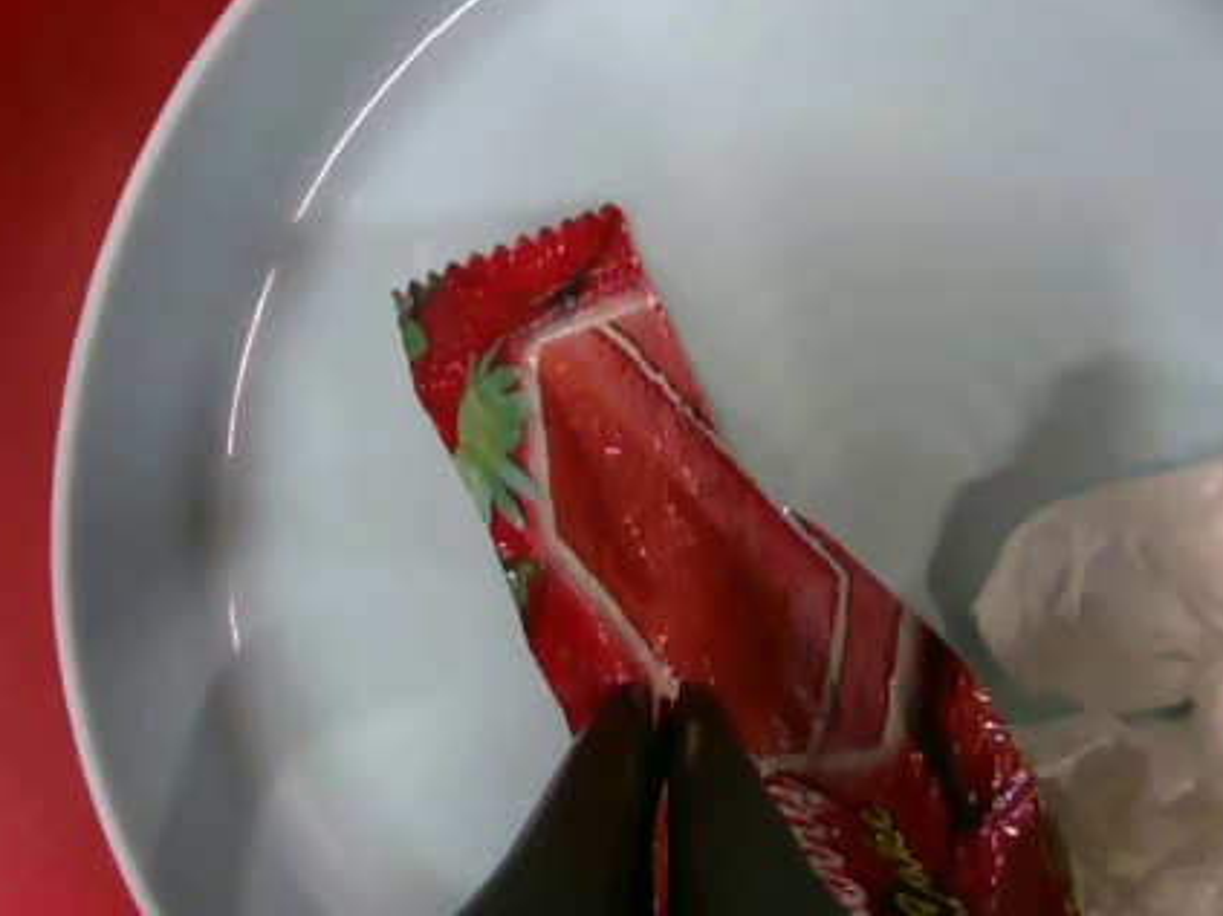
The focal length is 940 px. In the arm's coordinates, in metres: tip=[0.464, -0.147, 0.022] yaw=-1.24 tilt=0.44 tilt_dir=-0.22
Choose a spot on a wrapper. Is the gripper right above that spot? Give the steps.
Wrapper: pixel (669, 541)
Spot straight below the gripper: (631, 675)
Error right in the picture ~ 0.004 m
Error up in the picture ~ 0.015 m
Picture right, in the arm's axes = (cos(yaw), sin(yaw)) = (cos(-1.24), sin(-1.24)) = (0.325, -0.946)
Picture up, in the arm's axes = (-sin(yaw), cos(yaw)) = (0.946, 0.325)
Move = error right * picture right + error up * picture up = 0.004 * (0.325, -0.946) + 0.015 * (0.946, 0.325) = (0.015, 0.001) m
Goal = tip + move = (0.464, -0.147) + (0.015, 0.001) = (0.479, -0.146) m
Distance to move = sqrt(0.015**2 + 0.001**2) = 0.015 m
Lined up (within 0.02 m)? 0.015 < 0.02, so yes
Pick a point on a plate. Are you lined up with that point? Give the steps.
Plate: pixel (900, 169)
Spot straight below the gripper: (631, 675)
Error right in the picture ~ 0.039 m
Error up in the picture ~ 0.062 m
Picture right, in the arm's axes = (cos(yaw), sin(yaw)) = (cos(-1.24), sin(-1.24)) = (0.325, -0.946)
Picture up, in the arm's axes = (-sin(yaw), cos(yaw)) = (0.946, 0.325)
Move = error right * picture right + error up * picture up = 0.039 * (0.325, -0.946) + 0.062 * (0.946, 0.325) = (0.071, -0.017) m
Goal = tip + move = (0.464, -0.147) + (0.071, -0.017) = (0.535, -0.164) m
Distance to move = sqrt(0.071**2 + (-0.017)**2) = 0.073 m
Lined up (within 0.02 m)? 0.073 >= 0.02, so no
